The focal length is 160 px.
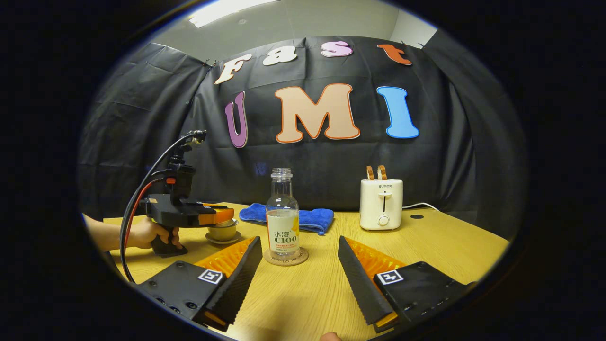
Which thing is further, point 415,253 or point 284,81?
point 284,81

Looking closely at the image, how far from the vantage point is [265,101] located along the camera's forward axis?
0.670 metres

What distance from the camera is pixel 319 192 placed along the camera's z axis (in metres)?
0.654

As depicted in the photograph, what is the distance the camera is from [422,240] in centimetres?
26.6

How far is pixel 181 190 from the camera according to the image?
217 millimetres

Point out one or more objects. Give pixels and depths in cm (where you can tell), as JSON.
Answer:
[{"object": "teacup", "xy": [223, 232], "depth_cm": 28.2}, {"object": "water bottle", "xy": [282, 220]}, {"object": "cream toaster", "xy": [381, 203], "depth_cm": 37.1}, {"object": "coaster", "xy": [286, 258], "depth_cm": 25.8}]

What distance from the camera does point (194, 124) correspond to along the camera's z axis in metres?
0.811

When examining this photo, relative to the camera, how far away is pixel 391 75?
0.516m

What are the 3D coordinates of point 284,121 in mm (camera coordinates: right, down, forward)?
(-89, -273, 650)

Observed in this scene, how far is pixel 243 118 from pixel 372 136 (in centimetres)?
64.0

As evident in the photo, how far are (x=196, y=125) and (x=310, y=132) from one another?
2.678 ft

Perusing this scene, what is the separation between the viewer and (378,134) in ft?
1.834

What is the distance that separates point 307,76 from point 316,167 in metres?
0.529

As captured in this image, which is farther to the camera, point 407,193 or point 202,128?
point 202,128

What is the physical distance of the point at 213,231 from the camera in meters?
0.277

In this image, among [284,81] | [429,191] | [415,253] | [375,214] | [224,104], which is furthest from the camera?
[224,104]

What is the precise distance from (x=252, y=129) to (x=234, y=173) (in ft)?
0.915

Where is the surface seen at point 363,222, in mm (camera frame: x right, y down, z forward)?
(180, 163, 405)
